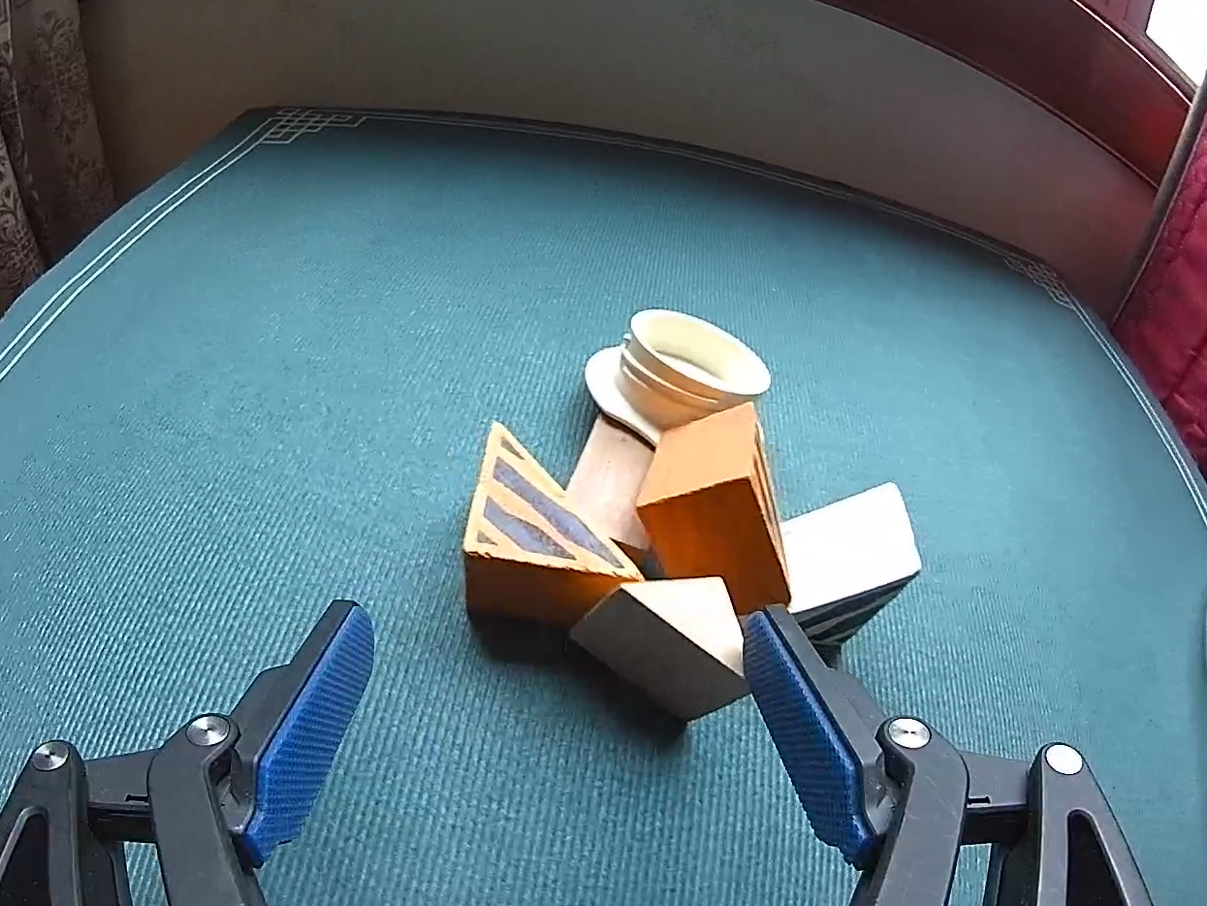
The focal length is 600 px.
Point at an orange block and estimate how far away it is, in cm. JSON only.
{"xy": [707, 508], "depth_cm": 13.7}
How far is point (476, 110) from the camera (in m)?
0.419
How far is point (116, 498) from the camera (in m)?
0.158
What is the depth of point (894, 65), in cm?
33.5
